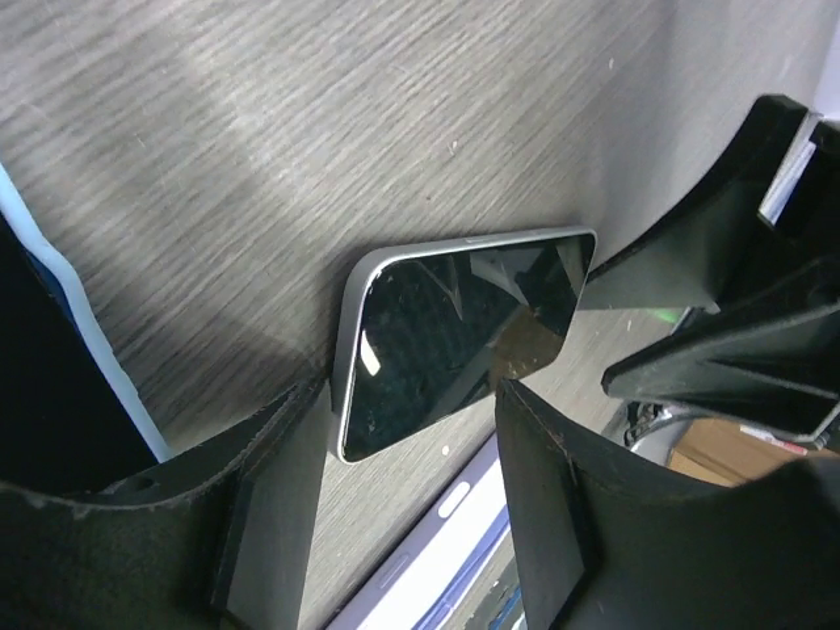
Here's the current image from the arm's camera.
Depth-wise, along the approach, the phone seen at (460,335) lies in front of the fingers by 0.03 m.
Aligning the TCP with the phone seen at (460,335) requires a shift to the right.
